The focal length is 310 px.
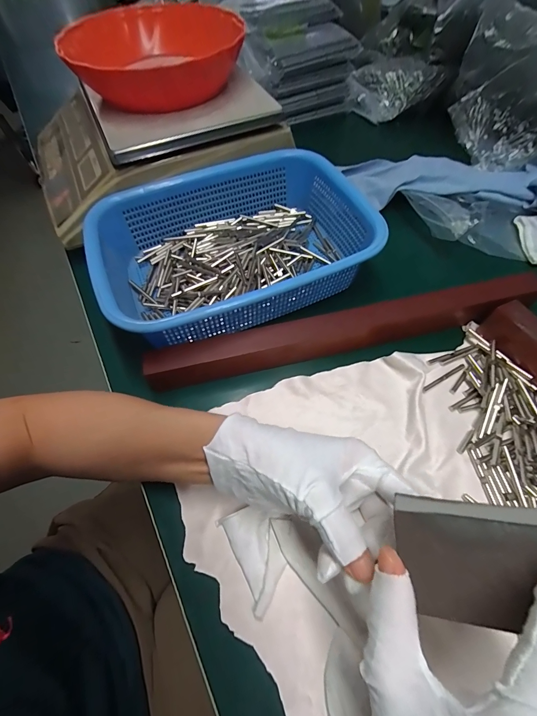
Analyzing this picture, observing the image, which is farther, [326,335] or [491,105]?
[491,105]

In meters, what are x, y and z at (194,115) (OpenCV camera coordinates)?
(-0.084, -0.277, 0.360)

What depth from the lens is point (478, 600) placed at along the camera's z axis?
14.4 cm

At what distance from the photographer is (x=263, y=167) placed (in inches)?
15.21

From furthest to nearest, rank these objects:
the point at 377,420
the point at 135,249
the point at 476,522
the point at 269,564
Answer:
the point at 135,249, the point at 377,420, the point at 269,564, the point at 476,522

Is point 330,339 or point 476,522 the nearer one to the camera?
point 476,522

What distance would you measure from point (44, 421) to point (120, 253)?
0.226 m

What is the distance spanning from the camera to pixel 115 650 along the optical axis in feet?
0.998

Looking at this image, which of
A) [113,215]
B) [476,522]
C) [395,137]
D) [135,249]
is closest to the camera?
[476,522]

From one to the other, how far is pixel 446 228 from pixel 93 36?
0.479 meters

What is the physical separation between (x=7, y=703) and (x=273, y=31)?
792mm

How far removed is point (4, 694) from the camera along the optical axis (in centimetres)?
16.4

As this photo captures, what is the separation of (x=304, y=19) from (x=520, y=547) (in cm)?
72.1

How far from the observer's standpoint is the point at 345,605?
216 millimetres

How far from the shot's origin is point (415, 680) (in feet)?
0.445

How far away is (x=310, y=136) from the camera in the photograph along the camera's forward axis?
0.537 metres

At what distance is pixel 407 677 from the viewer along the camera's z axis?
0.449ft

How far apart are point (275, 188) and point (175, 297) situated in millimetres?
202

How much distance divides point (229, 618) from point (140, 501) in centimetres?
28.6

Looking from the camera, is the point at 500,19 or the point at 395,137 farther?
the point at 395,137

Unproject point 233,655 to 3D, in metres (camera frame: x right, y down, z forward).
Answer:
(-0.025, 0.211, 0.223)

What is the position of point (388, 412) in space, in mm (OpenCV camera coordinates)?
(112, 51, 292)

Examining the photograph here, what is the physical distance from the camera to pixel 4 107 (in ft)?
4.293
